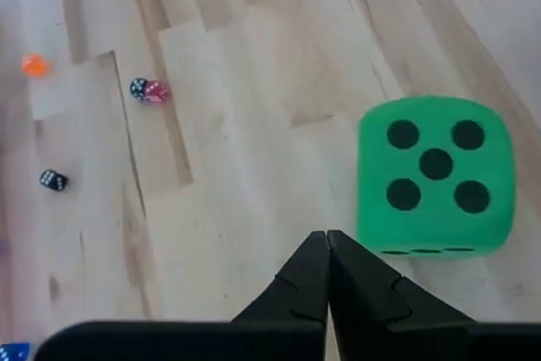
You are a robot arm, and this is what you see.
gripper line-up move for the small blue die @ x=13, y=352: Left: 21 centimetres and down: 15 centimetres.
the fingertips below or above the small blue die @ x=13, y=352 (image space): Above.
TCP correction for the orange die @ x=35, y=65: Left: 25 centimetres and up: 4 centimetres.
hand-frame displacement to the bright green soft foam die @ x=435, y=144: Right: 6 centimetres, up: 1 centimetre and forward: 9 centimetres.
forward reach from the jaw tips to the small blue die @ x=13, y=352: 10 centimetres.
